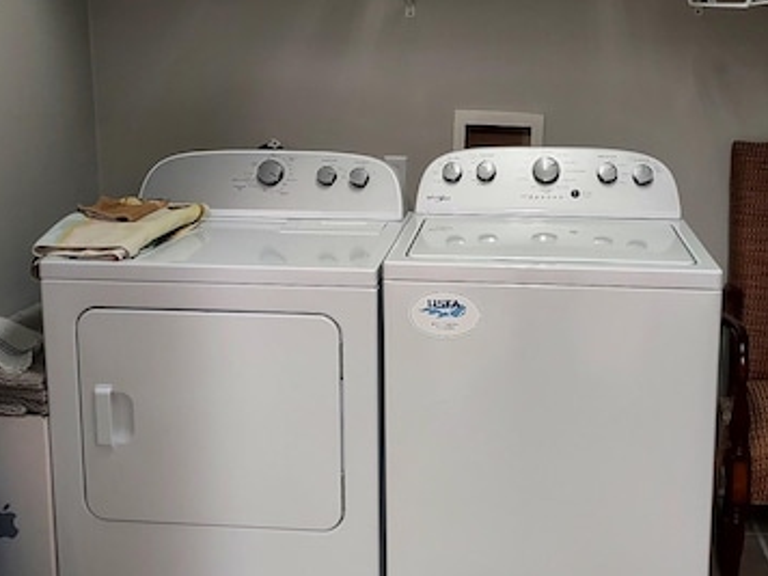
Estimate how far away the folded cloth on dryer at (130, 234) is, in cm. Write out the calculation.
Edge pixels: (35, 244), (192, 226)
Real size: about 33.1 cm
Apparent size = sqrt((192 - 35)^2 + (244 - 226)^2) = 158 px
Focal length: about 1060 px
Depth = focal length * real size / apparent size = 1060 * 33.1 / 158 = 222.1 cm
